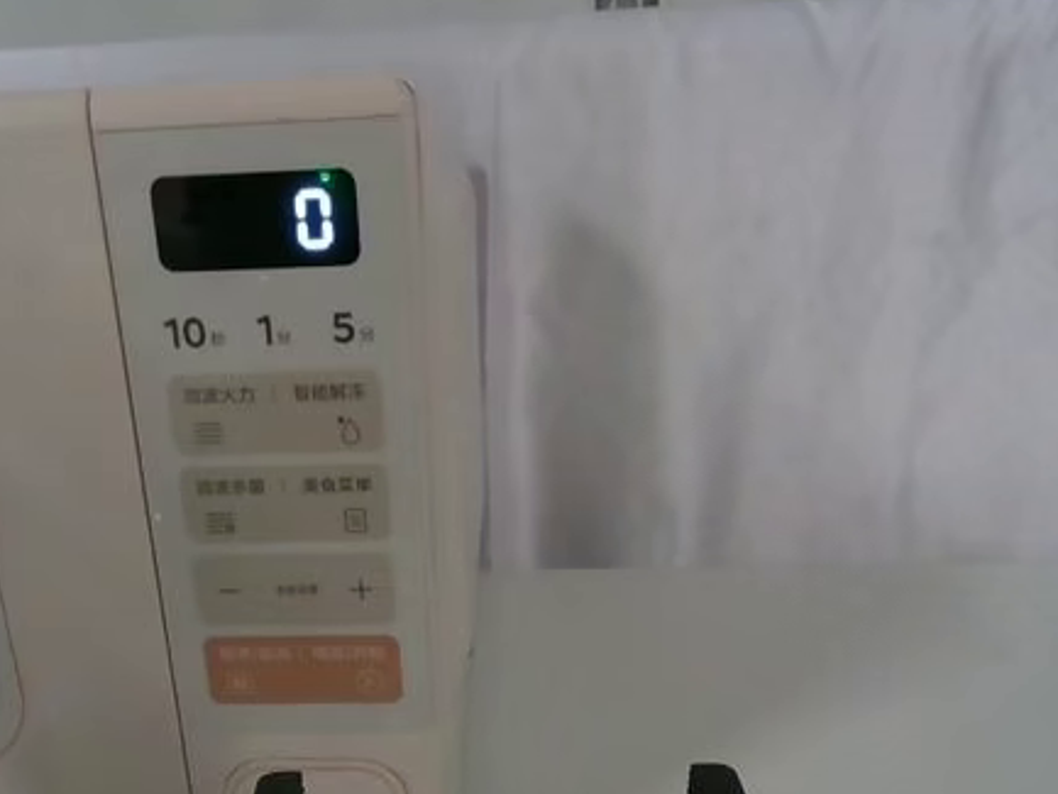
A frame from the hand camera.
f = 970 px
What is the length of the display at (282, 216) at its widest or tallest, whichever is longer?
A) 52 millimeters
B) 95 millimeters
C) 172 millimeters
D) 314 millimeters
A) 52 millimeters
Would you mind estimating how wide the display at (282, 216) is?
23 millimeters.
